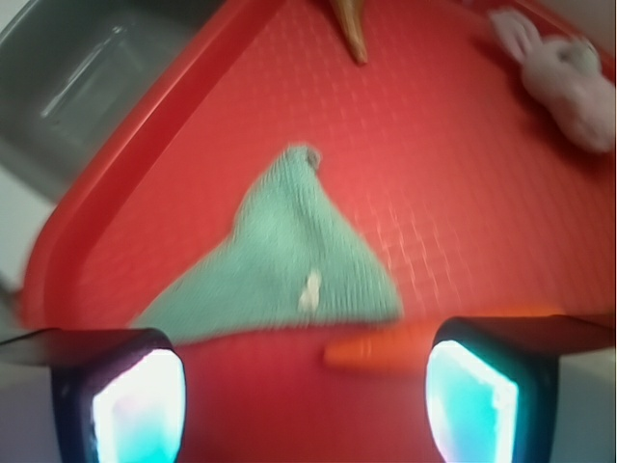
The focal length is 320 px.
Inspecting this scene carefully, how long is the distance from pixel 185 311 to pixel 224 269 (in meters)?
0.023

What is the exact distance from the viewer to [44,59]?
224mm

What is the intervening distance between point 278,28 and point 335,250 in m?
0.136

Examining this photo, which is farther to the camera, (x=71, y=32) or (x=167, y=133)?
(x=71, y=32)

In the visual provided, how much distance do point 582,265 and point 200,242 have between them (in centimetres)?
18.5

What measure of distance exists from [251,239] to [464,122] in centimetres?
12.7

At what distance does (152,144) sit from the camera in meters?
0.149

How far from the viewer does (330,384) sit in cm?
12.9

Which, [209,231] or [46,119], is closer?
[209,231]

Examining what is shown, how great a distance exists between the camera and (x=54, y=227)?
5.07 inches

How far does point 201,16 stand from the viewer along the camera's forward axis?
214mm

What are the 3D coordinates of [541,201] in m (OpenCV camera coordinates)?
(0.124, -0.018, 0.151)

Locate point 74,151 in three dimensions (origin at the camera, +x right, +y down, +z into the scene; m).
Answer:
(-0.150, -0.058, 0.209)

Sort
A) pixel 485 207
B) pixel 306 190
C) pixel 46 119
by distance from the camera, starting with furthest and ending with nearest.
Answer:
pixel 46 119, pixel 485 207, pixel 306 190

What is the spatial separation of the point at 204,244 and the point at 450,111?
0.142 m

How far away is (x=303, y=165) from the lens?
0.130m

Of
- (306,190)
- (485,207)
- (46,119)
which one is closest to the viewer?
(306,190)

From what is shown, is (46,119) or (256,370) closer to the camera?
(256,370)

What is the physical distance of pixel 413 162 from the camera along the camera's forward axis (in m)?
0.156

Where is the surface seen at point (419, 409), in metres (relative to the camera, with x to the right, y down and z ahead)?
(0.052, 0.072, 0.127)

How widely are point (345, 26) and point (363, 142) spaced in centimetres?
6.7

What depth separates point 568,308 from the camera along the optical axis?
0.139 meters

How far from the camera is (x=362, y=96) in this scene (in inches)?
6.47
